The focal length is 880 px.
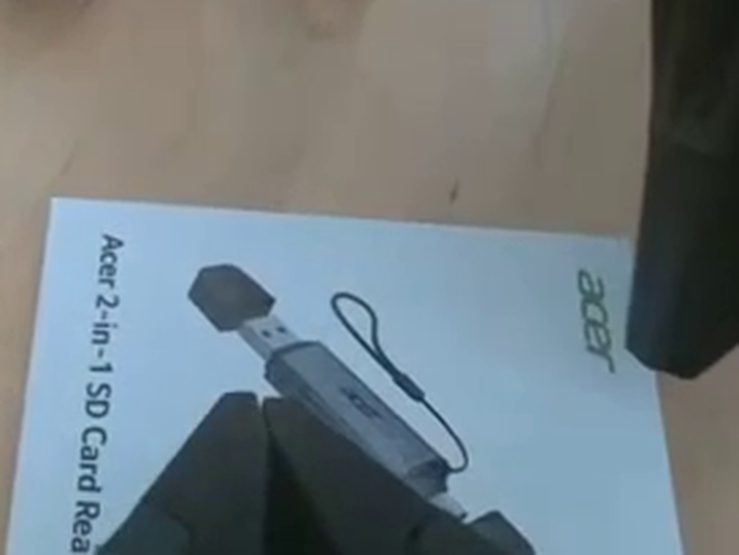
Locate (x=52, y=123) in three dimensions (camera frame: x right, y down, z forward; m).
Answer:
(-0.068, -0.034, 0.183)

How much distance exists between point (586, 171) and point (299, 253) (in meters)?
0.069

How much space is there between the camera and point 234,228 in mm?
181

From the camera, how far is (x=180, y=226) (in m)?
0.178

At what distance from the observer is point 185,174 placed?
0.185 m

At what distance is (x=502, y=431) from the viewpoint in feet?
0.559

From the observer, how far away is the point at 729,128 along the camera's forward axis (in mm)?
135

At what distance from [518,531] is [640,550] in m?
0.025

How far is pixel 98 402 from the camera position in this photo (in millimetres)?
151

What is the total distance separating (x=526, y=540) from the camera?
16.3 centimetres

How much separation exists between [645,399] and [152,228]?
10.3 cm

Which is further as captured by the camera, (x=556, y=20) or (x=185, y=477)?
(x=556, y=20)

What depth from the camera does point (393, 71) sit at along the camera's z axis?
20.8 cm

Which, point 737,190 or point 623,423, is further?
point 623,423

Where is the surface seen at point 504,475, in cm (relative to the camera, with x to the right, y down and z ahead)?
(2.4, 3.6, 16.7)

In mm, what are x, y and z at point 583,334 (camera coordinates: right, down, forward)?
(41, 12, 189)

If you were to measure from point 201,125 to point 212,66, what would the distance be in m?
0.016

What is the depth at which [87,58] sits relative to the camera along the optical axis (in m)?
0.192

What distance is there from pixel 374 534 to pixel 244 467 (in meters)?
0.017

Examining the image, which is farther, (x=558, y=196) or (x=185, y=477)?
(x=558, y=196)

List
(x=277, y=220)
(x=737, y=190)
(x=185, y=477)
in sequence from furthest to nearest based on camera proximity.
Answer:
(x=277, y=220) → (x=737, y=190) → (x=185, y=477)

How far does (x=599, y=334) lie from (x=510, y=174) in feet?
0.128

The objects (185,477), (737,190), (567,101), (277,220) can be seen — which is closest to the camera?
(185,477)
